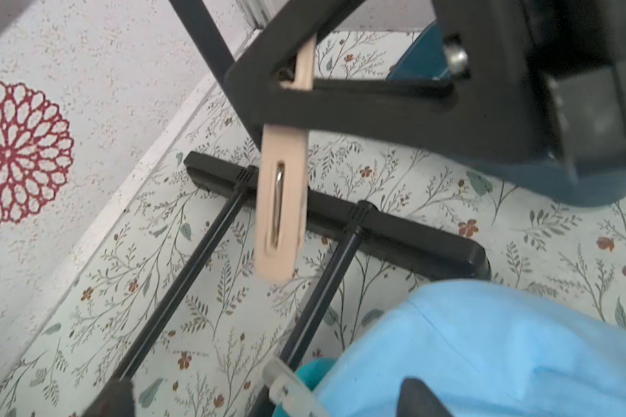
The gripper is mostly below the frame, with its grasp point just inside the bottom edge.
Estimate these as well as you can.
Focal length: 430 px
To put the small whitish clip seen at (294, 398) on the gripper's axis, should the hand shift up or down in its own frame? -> down
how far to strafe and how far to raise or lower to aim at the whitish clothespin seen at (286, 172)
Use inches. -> right by 0.1, then up by 1.0
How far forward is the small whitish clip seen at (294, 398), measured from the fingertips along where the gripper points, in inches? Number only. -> 3.3
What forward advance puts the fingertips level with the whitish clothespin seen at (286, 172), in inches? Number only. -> 2.0
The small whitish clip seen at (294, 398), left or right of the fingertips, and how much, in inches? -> right by 0.4
